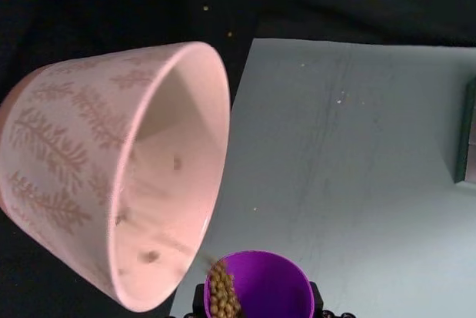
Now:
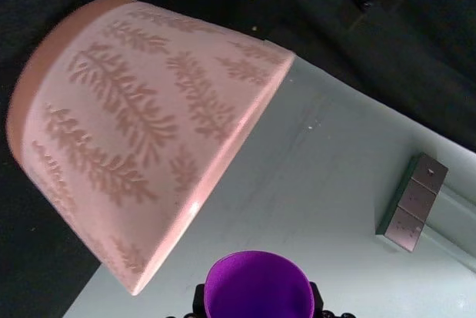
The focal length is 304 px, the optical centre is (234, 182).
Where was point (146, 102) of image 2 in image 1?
[62, 140]
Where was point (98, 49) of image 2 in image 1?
[25, 114]
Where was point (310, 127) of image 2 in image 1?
[338, 101]
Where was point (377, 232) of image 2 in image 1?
[455, 180]
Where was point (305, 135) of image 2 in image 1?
[337, 110]
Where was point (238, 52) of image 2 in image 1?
[130, 65]
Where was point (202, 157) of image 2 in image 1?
[108, 168]
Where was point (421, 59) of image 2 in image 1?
out of view
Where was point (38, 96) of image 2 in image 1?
[0, 169]
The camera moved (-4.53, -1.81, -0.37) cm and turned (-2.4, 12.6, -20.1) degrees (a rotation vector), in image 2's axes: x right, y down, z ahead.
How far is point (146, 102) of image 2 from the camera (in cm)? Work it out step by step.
In image 1: (62, 140)
Lens distortion: small
Corrected for the turn = (62, 140) rotated by (2.4, -12.6, 20.1) degrees = (-8, 39)
Shift in x = -8 - 146 = -154 px
Pixels from centre = -8 - 234 = -242 px
Depth = (focal length · move right - pixels from centre · move ahead) / shift = (304 · (-4.53) - (-242) · (-0.37)) / (-154) = (-1377.12 - 89.54) / (-154) = -1466.66 / (-154) = 9.5 cm
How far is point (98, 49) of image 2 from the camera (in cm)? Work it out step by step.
In image 1: (25, 114)
Lens distortion: small
Corrected for the turn = (25, 114) rotated by (2.4, -12.6, 20.1) degrees = (-46, -10)
Shift in x = -46 - 98 = -144 px
Pixels from centre = -46 - 234 = -280 px
Depth = (focal length · move right - pixels from centre · move ahead) / shift = (304 · (-4.53) - (-280) · (-0.37)) / (-144) = (-1377.12 - 103.6) / (-144) = -1480.72 / (-144) = 10.3 cm
